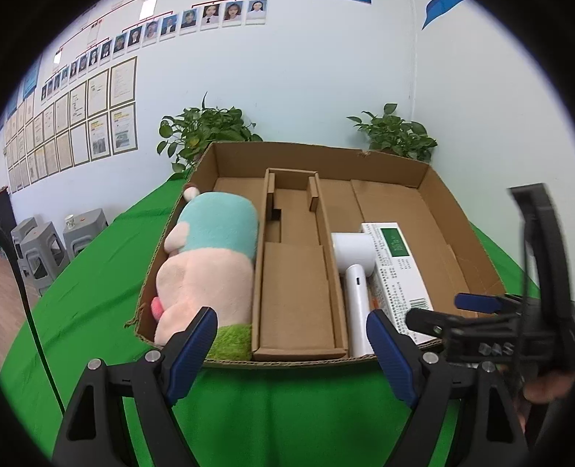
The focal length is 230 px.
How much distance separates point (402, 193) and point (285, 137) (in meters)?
0.892

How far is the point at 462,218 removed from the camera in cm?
31.6

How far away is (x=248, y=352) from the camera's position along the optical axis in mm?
172

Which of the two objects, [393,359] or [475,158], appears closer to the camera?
[393,359]

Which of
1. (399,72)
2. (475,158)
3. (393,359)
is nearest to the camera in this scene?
(393,359)

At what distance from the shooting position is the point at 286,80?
3.308 ft

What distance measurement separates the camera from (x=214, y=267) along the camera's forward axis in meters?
0.190

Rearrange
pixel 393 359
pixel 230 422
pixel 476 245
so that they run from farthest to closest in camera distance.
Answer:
pixel 476 245
pixel 230 422
pixel 393 359

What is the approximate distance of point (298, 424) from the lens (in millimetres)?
156

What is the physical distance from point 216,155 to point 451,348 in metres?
0.450

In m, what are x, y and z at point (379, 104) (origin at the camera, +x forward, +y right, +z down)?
(1.052, 0.510, -0.741)

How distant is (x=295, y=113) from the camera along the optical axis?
110.4 cm

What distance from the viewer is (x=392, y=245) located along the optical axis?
290mm

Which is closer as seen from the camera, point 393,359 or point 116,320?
point 393,359

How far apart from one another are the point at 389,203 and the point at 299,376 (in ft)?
1.160

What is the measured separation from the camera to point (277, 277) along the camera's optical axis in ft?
0.786

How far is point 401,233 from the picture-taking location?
305 millimetres

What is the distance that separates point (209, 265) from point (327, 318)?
0.405ft

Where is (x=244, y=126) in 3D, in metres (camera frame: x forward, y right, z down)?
(1.130, -0.235, -0.595)

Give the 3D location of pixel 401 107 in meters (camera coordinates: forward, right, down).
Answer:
(1.040, 0.652, -0.746)

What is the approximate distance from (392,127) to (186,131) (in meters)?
0.994

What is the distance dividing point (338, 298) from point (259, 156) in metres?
0.310

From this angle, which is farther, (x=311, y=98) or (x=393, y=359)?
(x=311, y=98)
